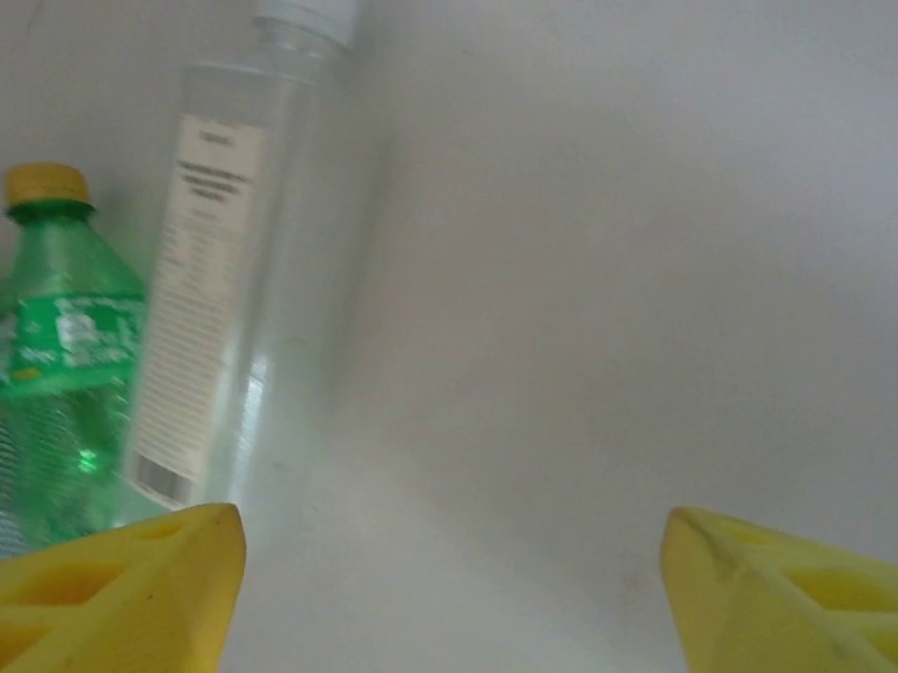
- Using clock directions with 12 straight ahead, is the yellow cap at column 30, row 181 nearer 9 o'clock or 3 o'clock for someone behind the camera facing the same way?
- 9 o'clock
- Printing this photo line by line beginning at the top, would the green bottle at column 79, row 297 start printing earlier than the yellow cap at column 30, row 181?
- no
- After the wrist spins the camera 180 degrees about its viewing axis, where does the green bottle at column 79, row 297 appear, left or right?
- right
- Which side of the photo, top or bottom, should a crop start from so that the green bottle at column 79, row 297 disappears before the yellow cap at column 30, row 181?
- bottom
